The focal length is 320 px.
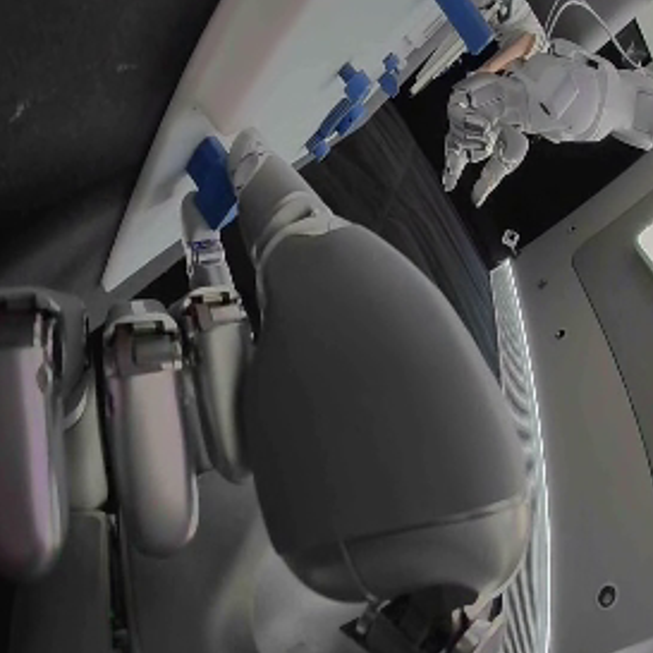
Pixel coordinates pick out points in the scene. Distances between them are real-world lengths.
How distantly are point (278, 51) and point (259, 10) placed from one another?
0.038 feet

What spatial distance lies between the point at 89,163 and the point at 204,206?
50 mm

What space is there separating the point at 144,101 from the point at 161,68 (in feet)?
0.035

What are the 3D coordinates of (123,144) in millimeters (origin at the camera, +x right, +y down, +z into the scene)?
(-65, -46, 83)

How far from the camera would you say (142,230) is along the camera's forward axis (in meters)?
0.138

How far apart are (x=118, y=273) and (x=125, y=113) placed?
108 millimetres

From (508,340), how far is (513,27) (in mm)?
1812

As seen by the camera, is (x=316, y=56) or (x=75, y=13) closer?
(x=75, y=13)

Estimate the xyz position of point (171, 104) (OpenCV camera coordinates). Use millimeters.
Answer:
(-49, -57, 85)

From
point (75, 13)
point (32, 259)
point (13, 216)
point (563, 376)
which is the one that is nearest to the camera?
point (75, 13)

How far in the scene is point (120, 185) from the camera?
0.326ft

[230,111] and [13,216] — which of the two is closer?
[13,216]

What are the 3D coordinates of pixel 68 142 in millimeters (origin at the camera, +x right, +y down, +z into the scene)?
(-67, -37, 61)

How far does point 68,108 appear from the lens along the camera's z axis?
0.053 metres

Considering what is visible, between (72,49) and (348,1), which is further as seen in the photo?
(348,1)

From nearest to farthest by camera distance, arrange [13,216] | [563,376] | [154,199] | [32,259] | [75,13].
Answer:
[75,13] < [13,216] < [32,259] < [154,199] < [563,376]

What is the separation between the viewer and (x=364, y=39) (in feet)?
0.435

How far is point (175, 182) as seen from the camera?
0.412ft

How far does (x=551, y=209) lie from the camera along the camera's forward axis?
296.1cm

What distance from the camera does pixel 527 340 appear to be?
7.769ft

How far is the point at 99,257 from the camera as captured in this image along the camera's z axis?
0.130 meters

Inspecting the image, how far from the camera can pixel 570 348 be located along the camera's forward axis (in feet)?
6.520

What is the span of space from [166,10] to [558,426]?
7.468ft
